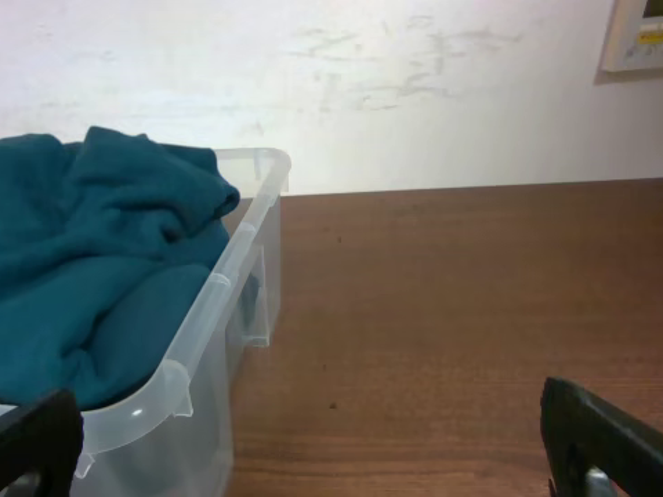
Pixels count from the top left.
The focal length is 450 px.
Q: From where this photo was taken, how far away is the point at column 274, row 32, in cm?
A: Approximately 53.7 centimeters.
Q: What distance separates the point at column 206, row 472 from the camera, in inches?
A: The point at column 206, row 472 sits about 8.8 inches away.
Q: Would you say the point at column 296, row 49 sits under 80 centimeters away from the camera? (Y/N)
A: Y
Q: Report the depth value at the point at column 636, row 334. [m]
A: Estimated at 0.369 meters.
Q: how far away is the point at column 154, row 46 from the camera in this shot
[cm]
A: The camera is 54.0 centimeters from the point at column 154, row 46.
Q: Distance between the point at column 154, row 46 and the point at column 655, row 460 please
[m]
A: I get 0.613 meters.
